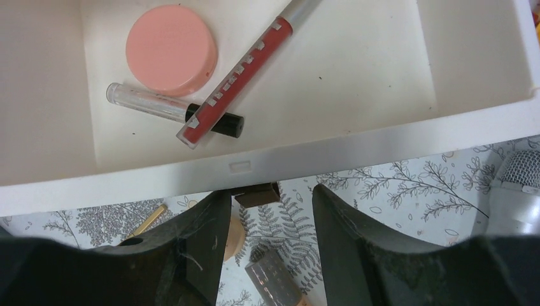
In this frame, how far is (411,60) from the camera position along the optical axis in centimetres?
17.9

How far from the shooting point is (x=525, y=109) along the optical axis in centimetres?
11.0

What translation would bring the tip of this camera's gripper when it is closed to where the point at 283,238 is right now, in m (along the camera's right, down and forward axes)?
(0.011, 0.057, 0.104)

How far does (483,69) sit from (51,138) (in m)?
0.241

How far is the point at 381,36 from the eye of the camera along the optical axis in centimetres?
18.0

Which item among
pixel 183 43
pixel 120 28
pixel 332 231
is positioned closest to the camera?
pixel 332 231

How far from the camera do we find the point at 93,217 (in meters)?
0.276

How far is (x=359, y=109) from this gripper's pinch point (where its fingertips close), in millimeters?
81

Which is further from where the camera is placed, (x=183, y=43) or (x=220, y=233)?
(x=183, y=43)

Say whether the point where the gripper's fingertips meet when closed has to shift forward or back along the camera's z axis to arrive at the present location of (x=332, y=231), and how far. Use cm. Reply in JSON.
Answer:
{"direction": "back", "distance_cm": 5.0}

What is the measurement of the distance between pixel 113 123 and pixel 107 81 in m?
0.030

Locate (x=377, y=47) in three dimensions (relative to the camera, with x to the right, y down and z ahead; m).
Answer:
(0.069, -0.071, 0.180)

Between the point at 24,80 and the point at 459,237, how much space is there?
0.335 m

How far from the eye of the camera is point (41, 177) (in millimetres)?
152

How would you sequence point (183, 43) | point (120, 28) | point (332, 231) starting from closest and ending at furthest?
1. point (332, 231)
2. point (183, 43)
3. point (120, 28)

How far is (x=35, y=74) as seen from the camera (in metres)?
0.161

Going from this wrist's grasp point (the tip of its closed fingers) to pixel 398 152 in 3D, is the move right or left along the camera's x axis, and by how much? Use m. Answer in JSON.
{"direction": "right", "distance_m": 0.051}

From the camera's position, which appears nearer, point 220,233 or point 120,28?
point 220,233

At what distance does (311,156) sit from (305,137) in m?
0.065

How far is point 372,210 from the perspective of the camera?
247mm

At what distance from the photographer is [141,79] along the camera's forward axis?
17.0cm

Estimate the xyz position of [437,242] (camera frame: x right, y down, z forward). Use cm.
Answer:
(14.4, 7.6, 23.9)

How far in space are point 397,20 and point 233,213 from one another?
203 mm

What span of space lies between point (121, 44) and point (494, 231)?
31.0 cm

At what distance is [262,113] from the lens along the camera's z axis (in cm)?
18.1

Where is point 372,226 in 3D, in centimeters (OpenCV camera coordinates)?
(3.2, 2.2, 8.8)
